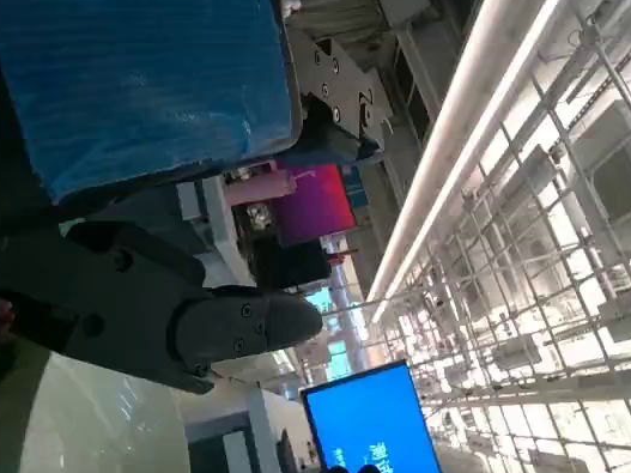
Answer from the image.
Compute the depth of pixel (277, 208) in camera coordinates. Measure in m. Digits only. 2.04
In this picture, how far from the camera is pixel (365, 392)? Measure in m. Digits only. 1.44
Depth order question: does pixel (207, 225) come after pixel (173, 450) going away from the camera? Yep
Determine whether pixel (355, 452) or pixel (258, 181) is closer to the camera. pixel (355, 452)
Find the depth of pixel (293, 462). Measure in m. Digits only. 1.45
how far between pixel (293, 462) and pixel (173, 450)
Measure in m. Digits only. 1.17
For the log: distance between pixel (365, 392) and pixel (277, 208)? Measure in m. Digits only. 0.91
